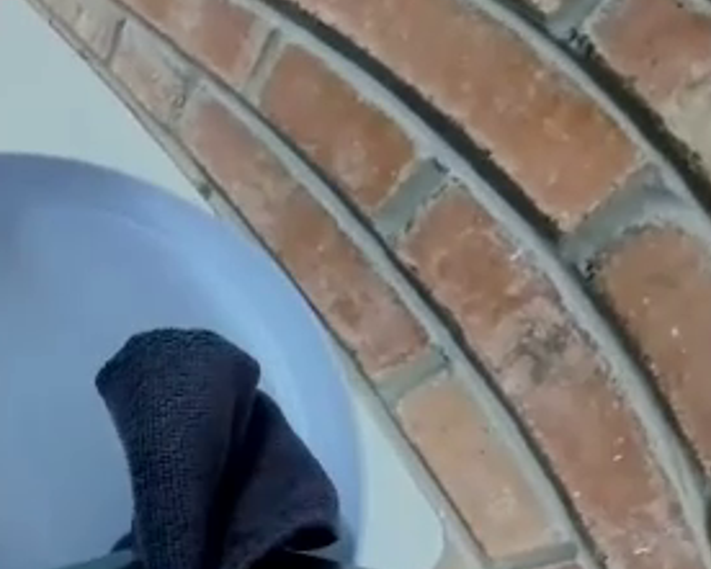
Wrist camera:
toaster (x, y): No toaster in this image.
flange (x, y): Flange not found.
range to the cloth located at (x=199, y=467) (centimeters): 8.0
